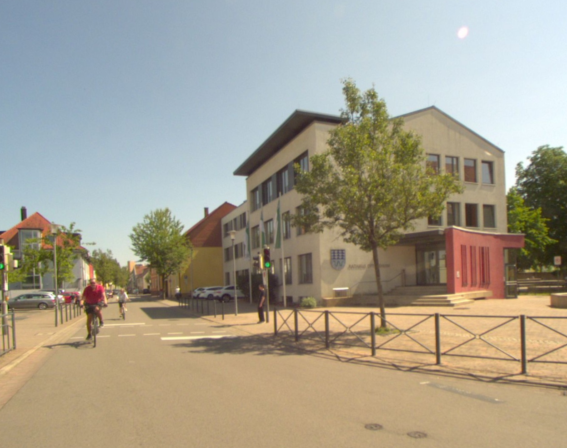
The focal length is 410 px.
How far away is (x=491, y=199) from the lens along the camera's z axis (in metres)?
30.8

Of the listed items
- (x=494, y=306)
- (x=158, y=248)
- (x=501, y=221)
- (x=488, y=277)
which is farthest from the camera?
(x=158, y=248)

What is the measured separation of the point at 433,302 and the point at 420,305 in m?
0.72

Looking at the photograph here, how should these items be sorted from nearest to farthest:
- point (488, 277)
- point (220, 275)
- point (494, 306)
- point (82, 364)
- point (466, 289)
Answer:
point (82, 364)
point (494, 306)
point (466, 289)
point (488, 277)
point (220, 275)

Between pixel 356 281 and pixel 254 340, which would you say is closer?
pixel 254 340

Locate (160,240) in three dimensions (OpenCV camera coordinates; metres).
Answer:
(-14.84, 2.28, 51.56)

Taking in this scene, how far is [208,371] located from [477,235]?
74.6 ft

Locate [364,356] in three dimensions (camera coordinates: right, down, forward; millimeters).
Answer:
(1926, 3126, 9365)

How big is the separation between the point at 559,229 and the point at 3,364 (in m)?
44.3

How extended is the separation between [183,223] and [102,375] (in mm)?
49841

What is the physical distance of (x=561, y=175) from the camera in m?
39.8

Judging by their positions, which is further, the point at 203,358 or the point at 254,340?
the point at 254,340

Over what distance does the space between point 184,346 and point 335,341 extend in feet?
14.2

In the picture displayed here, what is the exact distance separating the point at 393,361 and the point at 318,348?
8.27 ft

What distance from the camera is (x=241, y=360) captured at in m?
9.46

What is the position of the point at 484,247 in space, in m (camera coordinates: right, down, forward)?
(13.18, 1.59, 26.57)

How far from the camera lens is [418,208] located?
11.9m

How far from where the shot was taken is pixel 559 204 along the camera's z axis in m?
41.1

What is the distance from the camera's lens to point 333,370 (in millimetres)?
8217

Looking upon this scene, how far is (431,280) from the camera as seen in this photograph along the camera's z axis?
27568 mm

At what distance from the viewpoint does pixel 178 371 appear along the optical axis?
8.25m

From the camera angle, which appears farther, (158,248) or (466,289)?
(158,248)

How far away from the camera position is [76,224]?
33342mm
